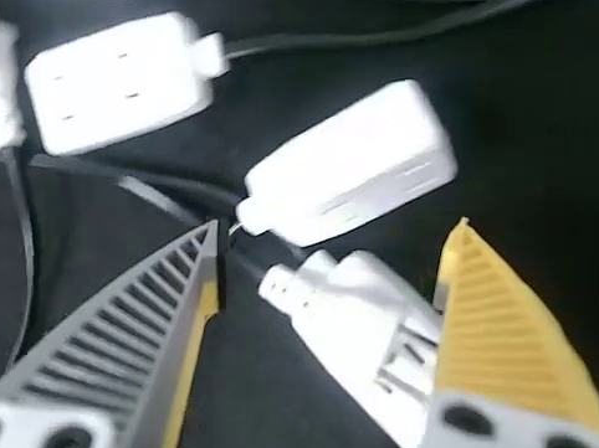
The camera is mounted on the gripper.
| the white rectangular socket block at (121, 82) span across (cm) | 3 |
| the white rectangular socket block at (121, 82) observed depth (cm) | 16 |
